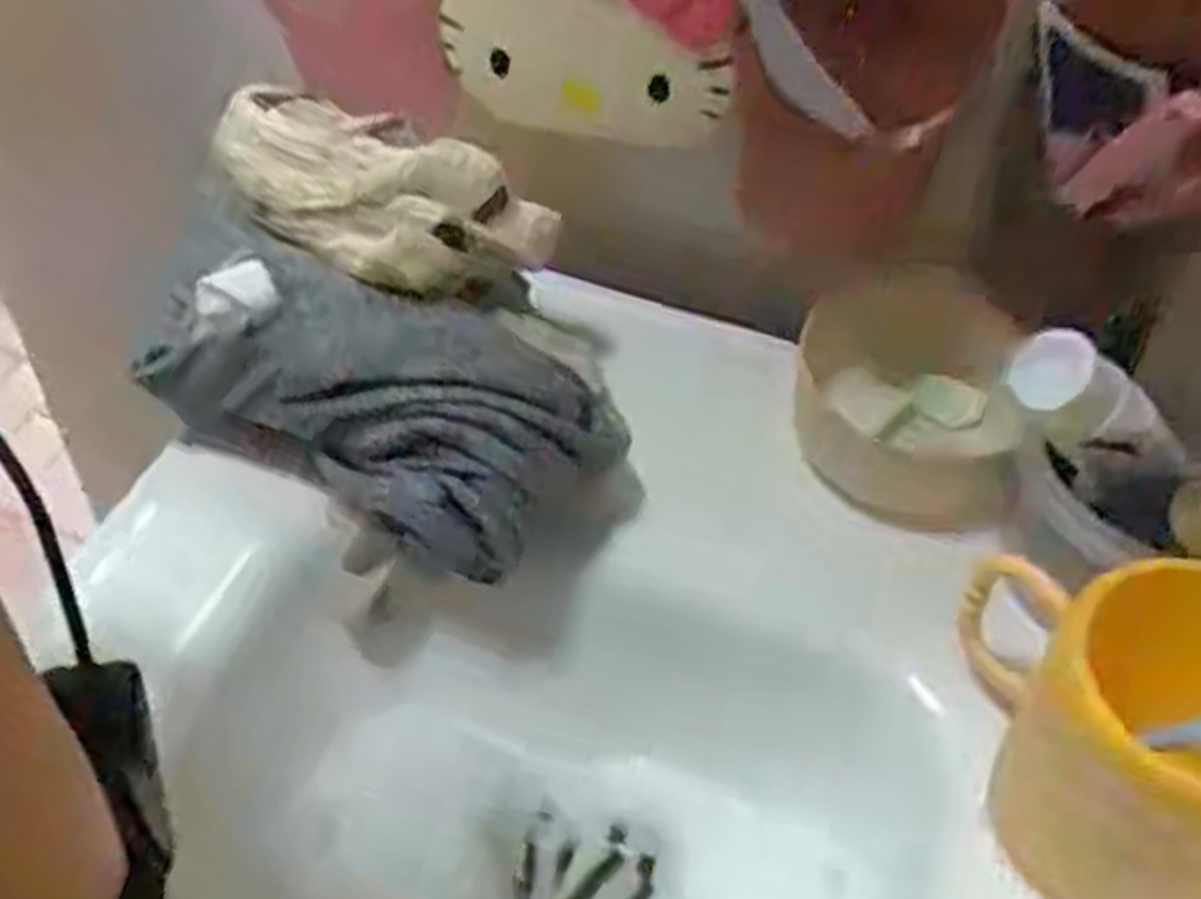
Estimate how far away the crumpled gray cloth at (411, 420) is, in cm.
49.5
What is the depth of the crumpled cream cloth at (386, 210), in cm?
49.3
